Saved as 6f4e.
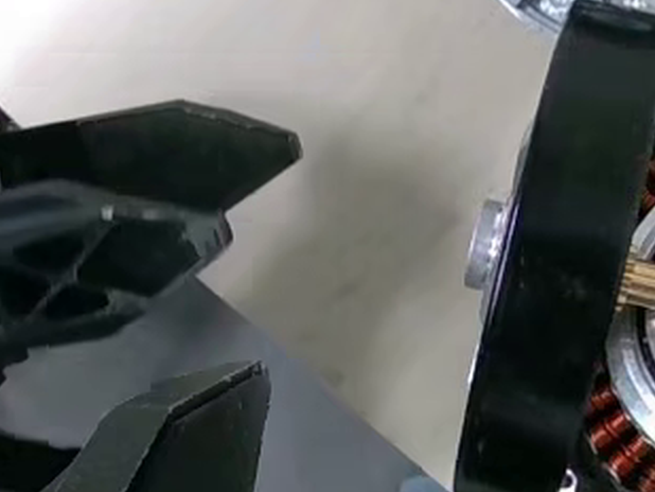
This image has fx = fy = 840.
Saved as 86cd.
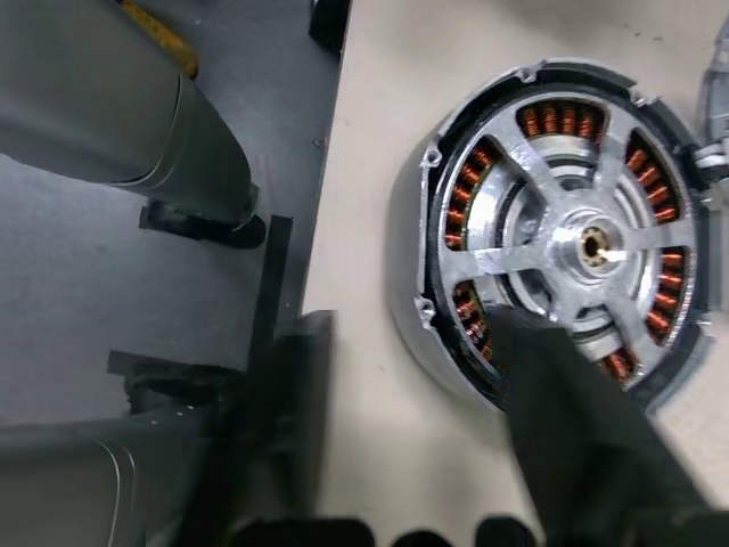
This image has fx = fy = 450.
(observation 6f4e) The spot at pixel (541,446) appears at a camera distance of 10.1 centimeters.
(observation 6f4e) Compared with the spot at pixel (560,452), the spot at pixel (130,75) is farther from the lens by 27.3 centimeters.
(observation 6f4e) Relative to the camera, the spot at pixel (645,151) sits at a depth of 9.7 centimeters.
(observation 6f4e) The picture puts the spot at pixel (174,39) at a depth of 36.0 centimeters.
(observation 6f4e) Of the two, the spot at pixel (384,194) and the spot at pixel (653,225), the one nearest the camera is the spot at pixel (653,225).
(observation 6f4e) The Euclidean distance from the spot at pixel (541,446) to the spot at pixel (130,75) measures 31.0 centimeters.
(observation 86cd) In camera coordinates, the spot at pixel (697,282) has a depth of 13.2 centimeters.
